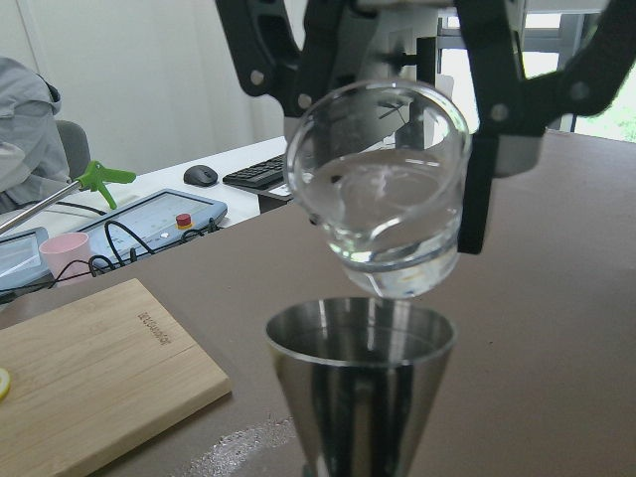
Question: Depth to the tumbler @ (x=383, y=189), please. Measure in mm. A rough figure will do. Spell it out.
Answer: One hundred forty-four millimetres

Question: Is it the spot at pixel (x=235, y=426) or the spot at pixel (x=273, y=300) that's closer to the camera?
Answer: The spot at pixel (x=235, y=426)

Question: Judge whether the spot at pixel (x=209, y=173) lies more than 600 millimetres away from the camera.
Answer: Yep

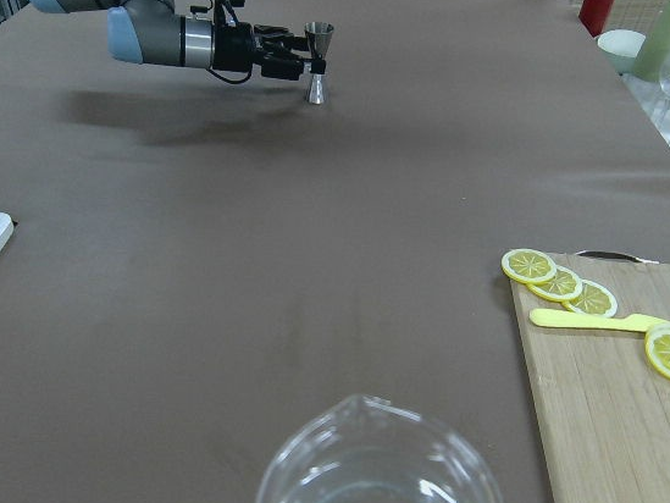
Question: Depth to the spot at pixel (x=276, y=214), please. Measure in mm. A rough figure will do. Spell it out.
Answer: Seven hundred six millimetres

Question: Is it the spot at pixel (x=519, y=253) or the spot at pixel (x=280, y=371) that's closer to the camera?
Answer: The spot at pixel (x=280, y=371)

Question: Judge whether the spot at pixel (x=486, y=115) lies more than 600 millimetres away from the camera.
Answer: Yep

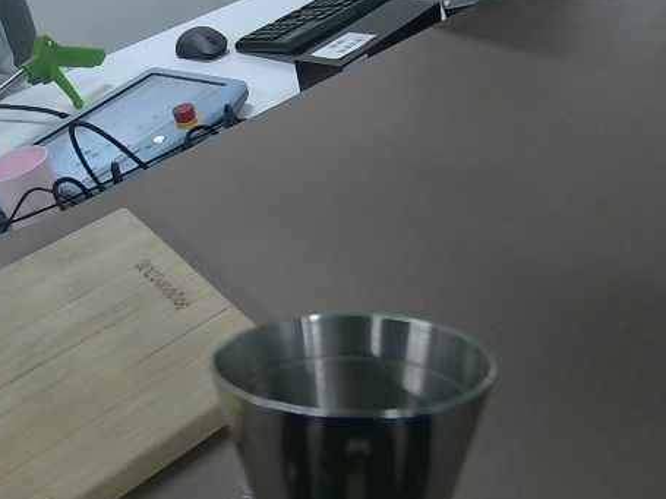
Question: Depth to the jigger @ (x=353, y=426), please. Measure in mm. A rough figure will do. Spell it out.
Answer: One hundred forty-four millimetres

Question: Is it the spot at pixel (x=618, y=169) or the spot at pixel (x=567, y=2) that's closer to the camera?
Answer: The spot at pixel (x=618, y=169)

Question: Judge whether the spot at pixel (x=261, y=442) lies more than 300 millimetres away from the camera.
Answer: Nope

